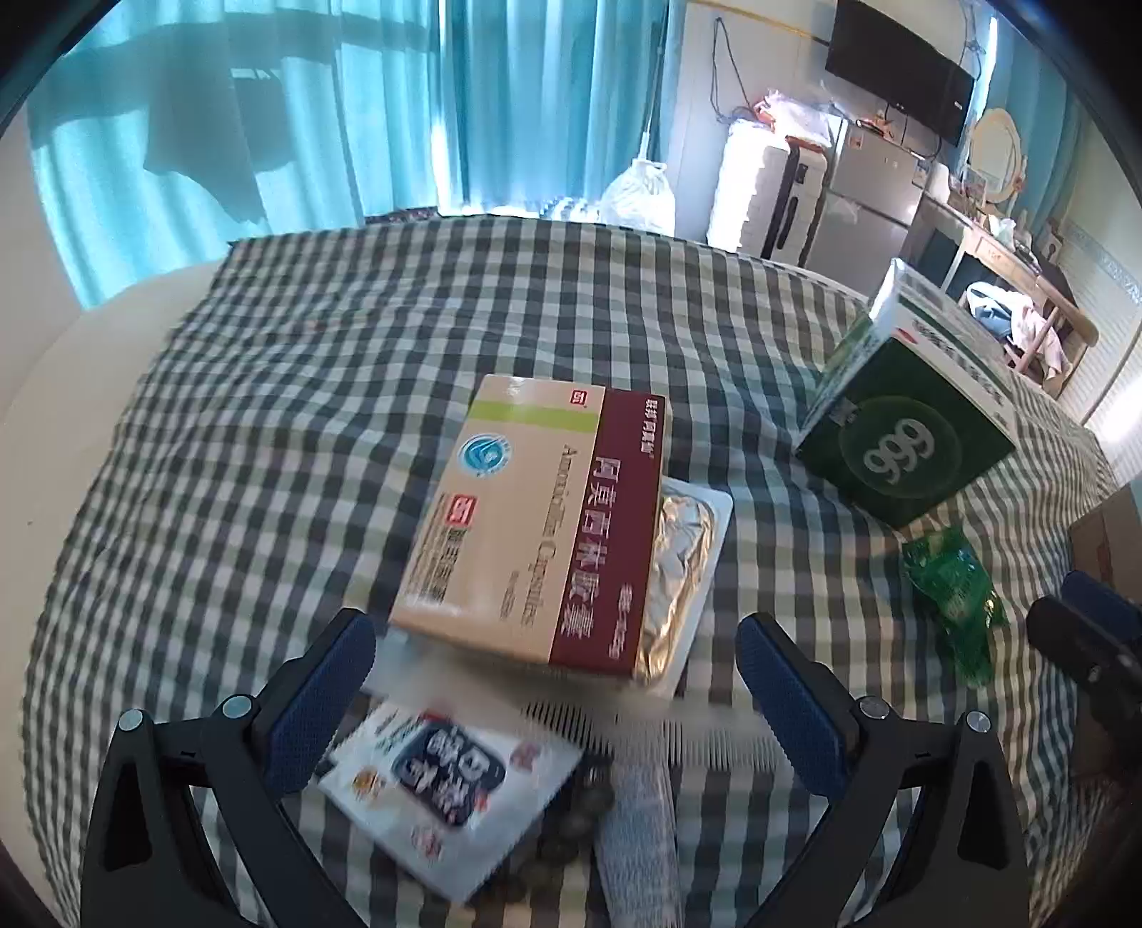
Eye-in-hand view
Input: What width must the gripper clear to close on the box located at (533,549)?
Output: Something like 0.072 metres.
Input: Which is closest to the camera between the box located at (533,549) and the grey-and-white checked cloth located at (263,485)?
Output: The box is nearer.
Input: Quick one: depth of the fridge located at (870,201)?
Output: 0.975 metres from the camera.
